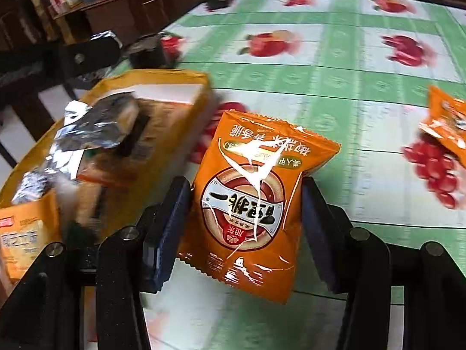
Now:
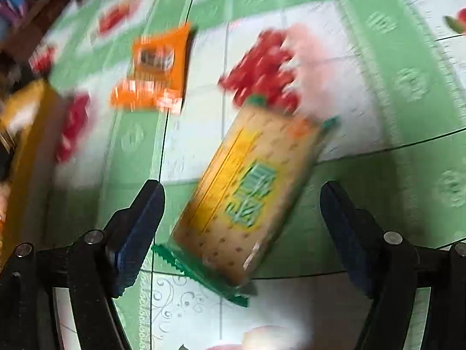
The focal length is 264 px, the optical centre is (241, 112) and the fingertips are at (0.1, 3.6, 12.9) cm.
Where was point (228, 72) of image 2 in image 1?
[408, 148]
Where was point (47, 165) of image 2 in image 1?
[182, 157]
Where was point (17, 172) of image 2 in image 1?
[158, 153]
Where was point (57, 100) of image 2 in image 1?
[211, 99]
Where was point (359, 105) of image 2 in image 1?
out of view
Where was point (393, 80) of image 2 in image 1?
out of view
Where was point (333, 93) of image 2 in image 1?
out of view
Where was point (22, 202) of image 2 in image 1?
[151, 184]
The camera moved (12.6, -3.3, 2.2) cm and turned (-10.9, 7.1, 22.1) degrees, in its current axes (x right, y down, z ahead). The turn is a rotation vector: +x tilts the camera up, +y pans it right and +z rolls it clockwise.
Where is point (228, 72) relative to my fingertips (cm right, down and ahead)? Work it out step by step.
In image 1: (408, 148)
Lens distortion: too large to triangulate
Estimated depth ≈ 19.2 cm
Right of the camera = (x - centre x) × depth / focal length = (228 - 241) × 19.2 / 264 = -0.9 cm
Down from the camera = (y - centre y) × depth / focal length = (72 - 112) × 19.2 / 264 = -2.9 cm
Offset = (right, down, depth) - fingertips = (-0.9, -2.9, 19.2) - (0.1, 3.6, 12.9) = (-1.0, -6.5, 6.3) cm
Would the fingertips close on that exact spot? no
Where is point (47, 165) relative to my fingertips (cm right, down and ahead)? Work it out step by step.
In image 1: (182, 157)
Lens distortion: too large to triangulate
Estimated depth ≈ 21.1 cm
Right of the camera ≈ -19.7 cm
Down from the camera ≈ 5.4 cm
Offset = (right, down, depth) - fingertips = (-19.7, 5.4, 21.1) - (0.1, 3.6, 12.9) = (-19.8, 1.8, 8.2) cm
Would the fingertips close on that exact spot? no
